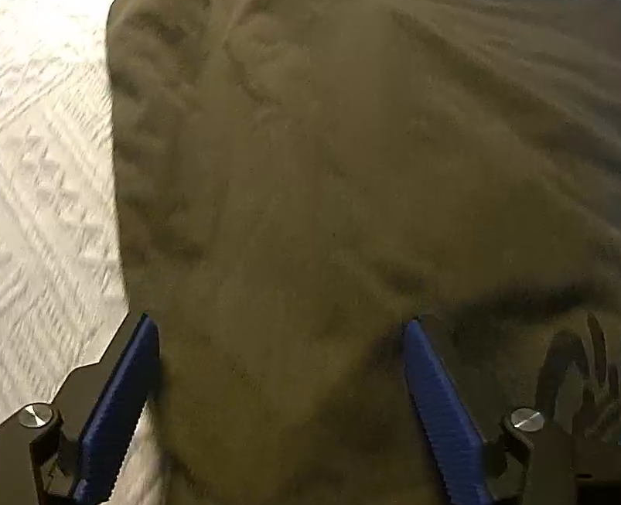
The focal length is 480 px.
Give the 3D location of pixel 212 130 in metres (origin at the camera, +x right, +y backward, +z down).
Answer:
(-0.037, -0.173, -0.046)

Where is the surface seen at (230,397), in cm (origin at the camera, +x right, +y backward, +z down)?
(-2.1, -12.5, 4.0)

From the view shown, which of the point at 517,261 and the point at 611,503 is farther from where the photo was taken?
the point at 517,261

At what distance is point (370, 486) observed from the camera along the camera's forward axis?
0.12 meters

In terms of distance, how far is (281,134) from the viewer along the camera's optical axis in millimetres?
171

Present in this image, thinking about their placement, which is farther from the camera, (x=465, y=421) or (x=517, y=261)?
(x=517, y=261)

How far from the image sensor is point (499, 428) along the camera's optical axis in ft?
0.26

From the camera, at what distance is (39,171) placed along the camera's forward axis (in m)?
0.16

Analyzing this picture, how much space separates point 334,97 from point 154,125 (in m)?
0.07

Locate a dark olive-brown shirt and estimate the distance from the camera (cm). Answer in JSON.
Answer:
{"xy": [401, 124], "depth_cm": 17.8}

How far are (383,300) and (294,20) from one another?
137 millimetres

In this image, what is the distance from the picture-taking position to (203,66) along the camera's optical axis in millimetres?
189

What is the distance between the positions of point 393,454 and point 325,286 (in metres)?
0.05

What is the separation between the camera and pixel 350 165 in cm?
16.5

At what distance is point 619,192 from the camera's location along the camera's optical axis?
189 millimetres

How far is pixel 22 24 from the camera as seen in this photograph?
19.8 centimetres

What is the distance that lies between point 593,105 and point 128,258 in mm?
242
